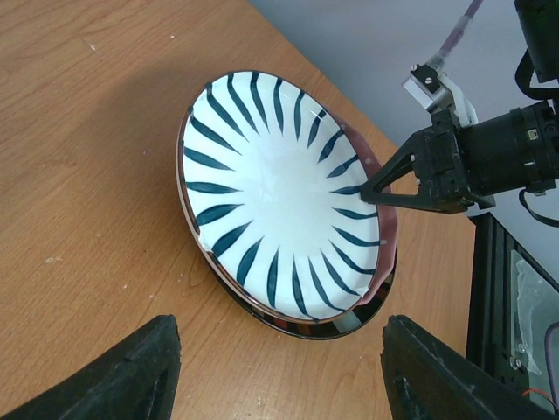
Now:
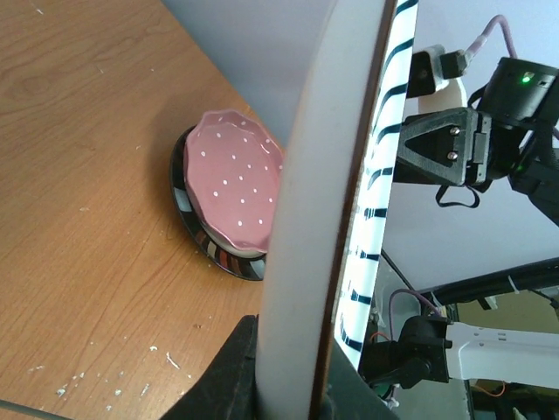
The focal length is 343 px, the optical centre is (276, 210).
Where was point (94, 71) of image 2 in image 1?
[82, 48]
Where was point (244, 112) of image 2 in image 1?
[312, 79]
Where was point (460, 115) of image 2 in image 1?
moved
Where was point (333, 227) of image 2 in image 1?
moved
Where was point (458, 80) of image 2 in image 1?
moved
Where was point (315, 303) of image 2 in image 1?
moved
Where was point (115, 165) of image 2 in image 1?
[109, 183]
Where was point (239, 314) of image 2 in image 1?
[308, 389]
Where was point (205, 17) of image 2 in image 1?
out of view
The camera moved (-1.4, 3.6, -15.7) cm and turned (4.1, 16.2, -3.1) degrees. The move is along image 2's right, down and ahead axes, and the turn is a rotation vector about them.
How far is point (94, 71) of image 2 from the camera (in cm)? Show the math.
Same point in image 1: (82, 48)
Lens distortion: small
With the camera's turn undone = (82, 48) rotated by (-4.1, -16.2, 3.1) degrees = (-52, 29)
Disparity in x = -52 − 94 = -146 px
Pixels from centre = -52 − 276 = -328 px
Depth = (focal length × move right − pixels from centre × move ahead) / disparity = (343 × (-1.4) − (-328) × (-15.7)) / (-146) = (-480.2 − 5149.6) / (-146) = -5629.8 / (-146) = 38.6 cm
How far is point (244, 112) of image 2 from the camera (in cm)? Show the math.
Same point in image 1: (312, 79)
Lens distortion: small
With the camera's turn undone = (312, 79) rotated by (-4.1, -16.2, 3.1) degrees = (221, 105)
Disparity in x = 221 − 244 = -23 px
Pixels from centre = 221 − 276 = -55 px
Depth = (focal length × move right − pixels from centre × move ahead) / disparity = (343 × (-1.4) − (-55) × (-15.7)) / (-23) = (-480.2 − 863.5) / (-23) = -1343.7 / (-23) = 58.4 cm
